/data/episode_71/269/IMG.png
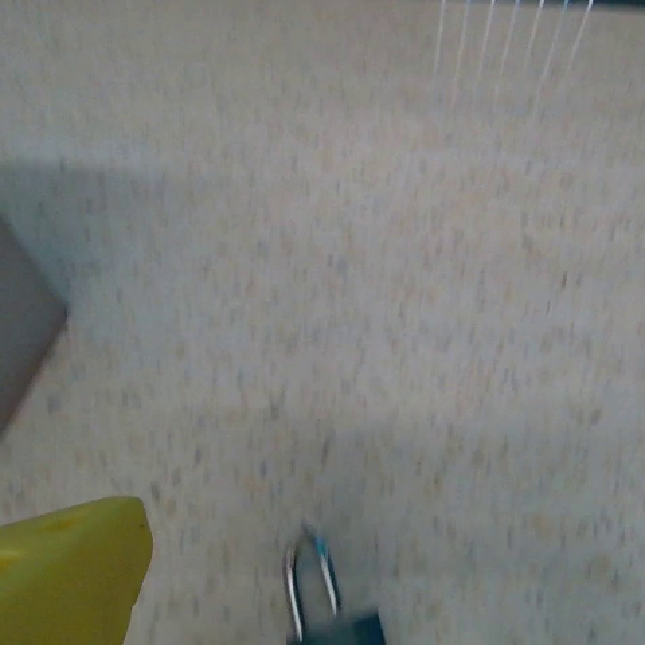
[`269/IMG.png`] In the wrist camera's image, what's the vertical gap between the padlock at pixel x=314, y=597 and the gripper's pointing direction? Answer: down by 6.0 cm
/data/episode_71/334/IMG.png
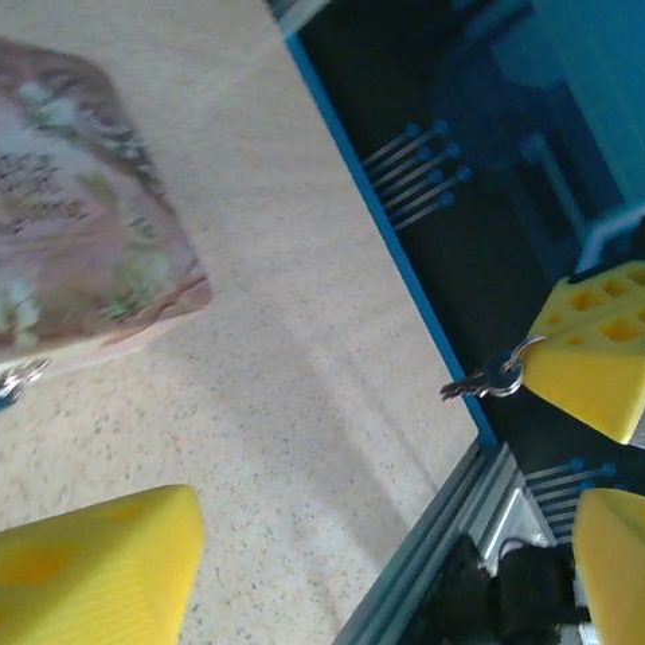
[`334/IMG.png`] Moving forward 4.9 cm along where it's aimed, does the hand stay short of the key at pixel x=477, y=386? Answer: yes
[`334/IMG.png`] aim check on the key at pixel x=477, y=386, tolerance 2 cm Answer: no
